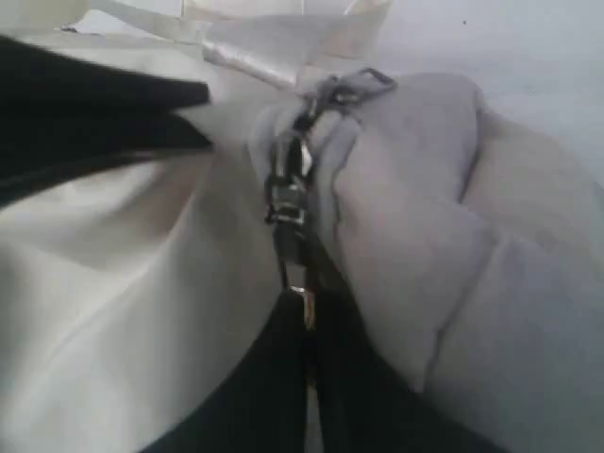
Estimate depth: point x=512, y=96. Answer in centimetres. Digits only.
30.7
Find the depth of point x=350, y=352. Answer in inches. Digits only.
3.4
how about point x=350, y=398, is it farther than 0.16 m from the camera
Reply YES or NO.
NO.
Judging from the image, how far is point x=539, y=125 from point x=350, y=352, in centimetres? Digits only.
26.8
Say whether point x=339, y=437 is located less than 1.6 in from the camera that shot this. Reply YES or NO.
NO.
